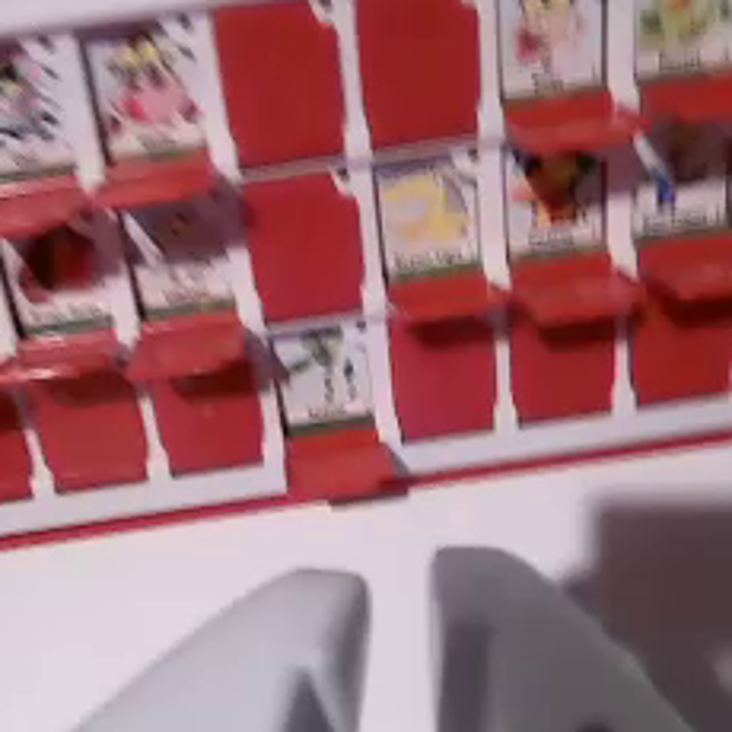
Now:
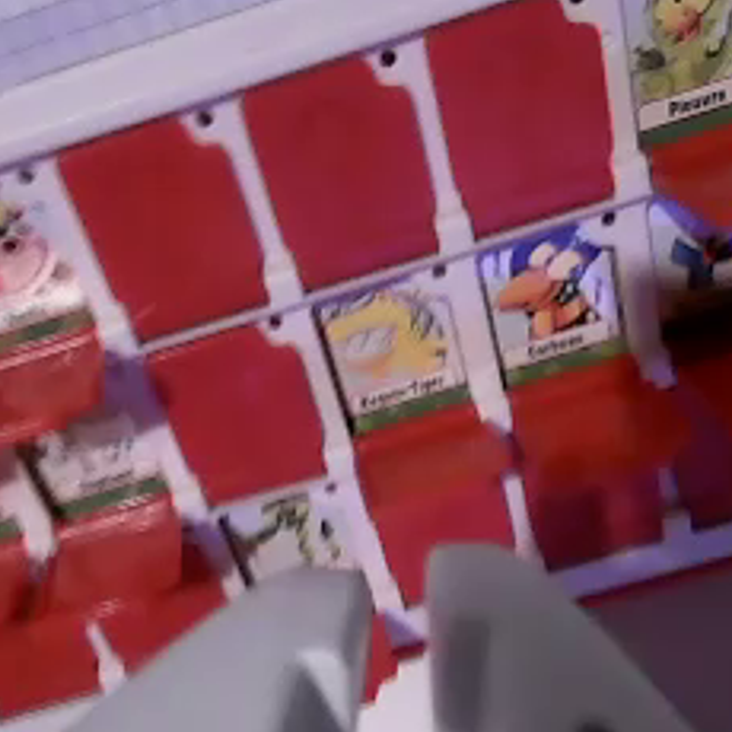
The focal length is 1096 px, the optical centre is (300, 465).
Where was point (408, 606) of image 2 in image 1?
[405, 441]
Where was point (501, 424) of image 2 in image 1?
[501, 293]
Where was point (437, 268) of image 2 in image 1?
[472, 153]
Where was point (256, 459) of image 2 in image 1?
[308, 289]
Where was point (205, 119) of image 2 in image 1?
[325, 1]
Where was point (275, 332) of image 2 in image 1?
[343, 184]
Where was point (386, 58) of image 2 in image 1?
out of view
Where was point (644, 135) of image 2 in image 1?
[639, 76]
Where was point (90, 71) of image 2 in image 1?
out of view
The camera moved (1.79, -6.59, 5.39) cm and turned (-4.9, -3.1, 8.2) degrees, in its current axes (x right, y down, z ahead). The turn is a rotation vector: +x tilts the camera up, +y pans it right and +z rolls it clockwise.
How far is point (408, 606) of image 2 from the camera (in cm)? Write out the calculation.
In image 1: (405, 441)
Lens distortion: small
Without the rotation = (405, 441) rotated by (4.9, 3.1, -8.2) degrees = (455, 327)
Disparity in y = 327 - 606 = -279 px
Pixels from centre = 327 - 465 = -138 px
Depth = (focal length · move down - pixels from centre · move ahead) / disparity = (1096 · (-6.59) - (-138) · 5.39) / (-279) = (-7222.64 - (-743.82)) / (-279) = -6478.82 / (-279) = 23.2 cm
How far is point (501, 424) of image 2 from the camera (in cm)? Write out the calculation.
In image 1: (501, 293)
Lens distortion: small
Without the rotation = (501, 293) rotated by (4.9, 3.1, -8.2) degrees = (533, 161)
Disparity in y = 161 - 424 = -263 px
Pixels from centre = 161 - 465 = -304 px
Depth = (focal length · move down - pixels from centre · move ahead) / disparity = (1096 · (-6.59) - (-304) · 5.39) / (-263) = (-7222.64 - (-1638.56)) / (-263) = -5584.08 / (-263) = 21.2 cm
